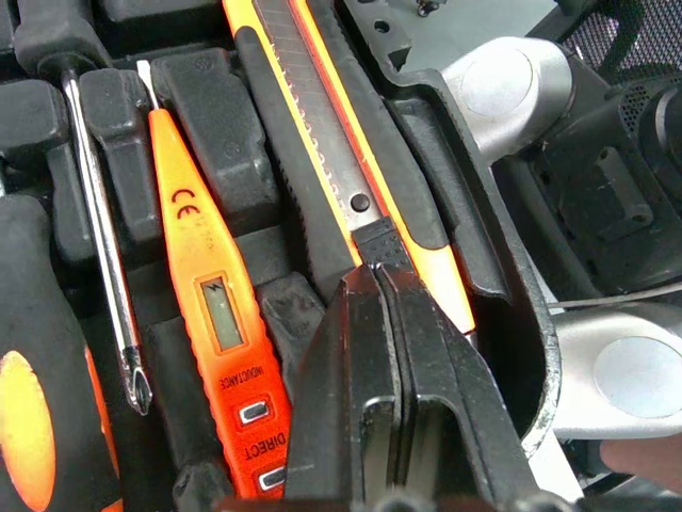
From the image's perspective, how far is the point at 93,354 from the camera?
0.104 metres

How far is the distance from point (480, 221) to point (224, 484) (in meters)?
0.092

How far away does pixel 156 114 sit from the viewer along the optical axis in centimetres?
11.3

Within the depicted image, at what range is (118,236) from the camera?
0.355ft

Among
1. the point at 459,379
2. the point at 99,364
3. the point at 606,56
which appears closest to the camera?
the point at 459,379

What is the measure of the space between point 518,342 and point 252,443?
7.0cm

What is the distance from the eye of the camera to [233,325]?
0.099 metres

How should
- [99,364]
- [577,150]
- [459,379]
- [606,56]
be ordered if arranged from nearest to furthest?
1. [459,379]
2. [99,364]
3. [577,150]
4. [606,56]

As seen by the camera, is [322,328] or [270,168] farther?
[270,168]

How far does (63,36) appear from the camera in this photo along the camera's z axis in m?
0.112

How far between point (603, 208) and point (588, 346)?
0.094 m

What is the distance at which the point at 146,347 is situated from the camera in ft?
0.338

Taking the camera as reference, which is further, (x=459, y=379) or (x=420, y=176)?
(x=420, y=176)

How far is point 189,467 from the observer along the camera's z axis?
94 mm

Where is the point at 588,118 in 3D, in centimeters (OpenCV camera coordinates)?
(17.2, -9.6, 28.9)

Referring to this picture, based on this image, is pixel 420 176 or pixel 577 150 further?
pixel 577 150

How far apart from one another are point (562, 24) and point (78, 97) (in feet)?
1.811

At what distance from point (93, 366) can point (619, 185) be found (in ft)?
0.991

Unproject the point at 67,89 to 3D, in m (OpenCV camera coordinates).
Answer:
(-0.074, -0.046, 0.113)

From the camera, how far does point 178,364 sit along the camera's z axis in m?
0.103

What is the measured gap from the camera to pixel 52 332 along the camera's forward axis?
0.309 ft

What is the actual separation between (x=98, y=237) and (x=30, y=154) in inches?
1.15

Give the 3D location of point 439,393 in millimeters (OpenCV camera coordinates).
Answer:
(14, 20, 62)
